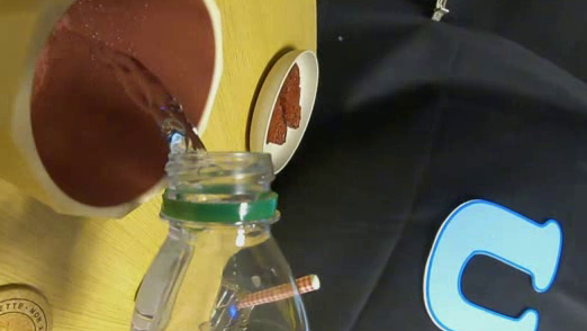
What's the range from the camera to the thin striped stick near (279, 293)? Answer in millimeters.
92
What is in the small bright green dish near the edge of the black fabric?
The small dish is white or cream rather than bright green, and it holds reddish-brown pieces.
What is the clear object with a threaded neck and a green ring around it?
A plastic bottle
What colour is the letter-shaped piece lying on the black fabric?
Light blue
